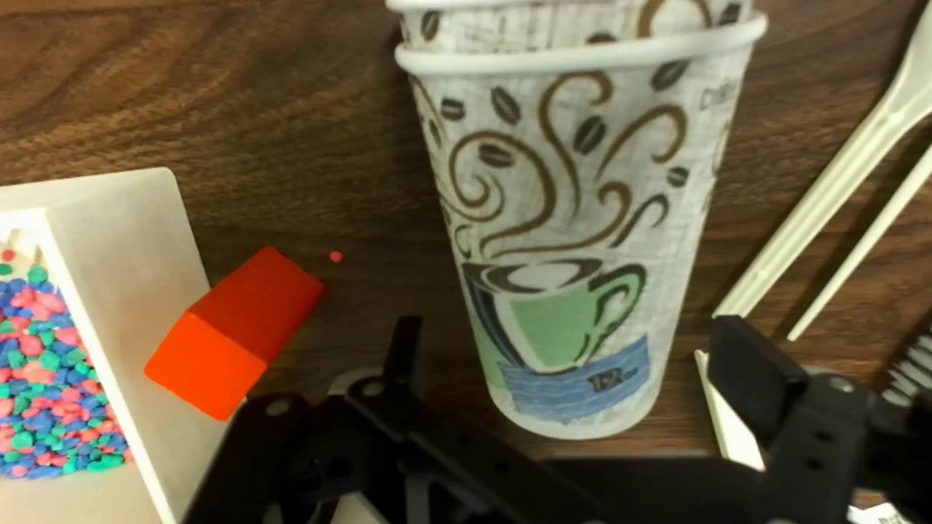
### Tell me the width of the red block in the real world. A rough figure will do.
About 29 mm

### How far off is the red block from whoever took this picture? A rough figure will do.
About 161 mm

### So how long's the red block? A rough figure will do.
About 62 mm

